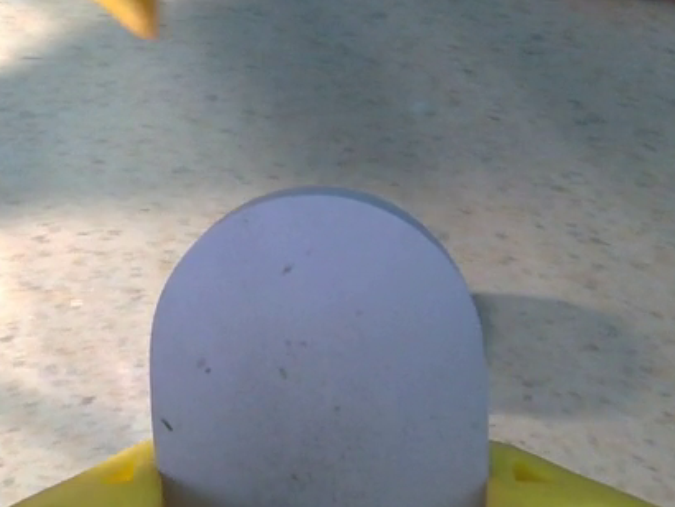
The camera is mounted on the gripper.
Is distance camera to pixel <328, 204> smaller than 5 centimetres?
no
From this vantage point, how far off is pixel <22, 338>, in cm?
about 33.8 centimetres
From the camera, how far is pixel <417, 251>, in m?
about 0.073 metres
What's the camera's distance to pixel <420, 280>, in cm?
about 7.3 centimetres
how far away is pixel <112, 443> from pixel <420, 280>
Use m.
about 0.277 metres
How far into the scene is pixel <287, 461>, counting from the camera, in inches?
about 2.9 inches
